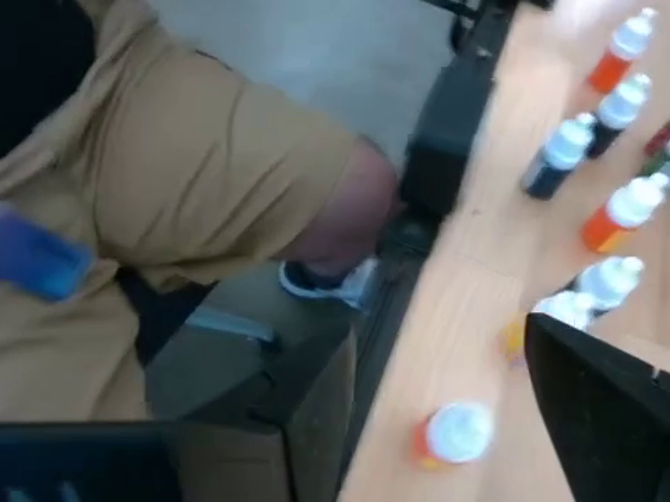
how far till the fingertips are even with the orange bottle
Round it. roughly 1 centimetre
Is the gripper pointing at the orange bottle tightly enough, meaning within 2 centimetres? no
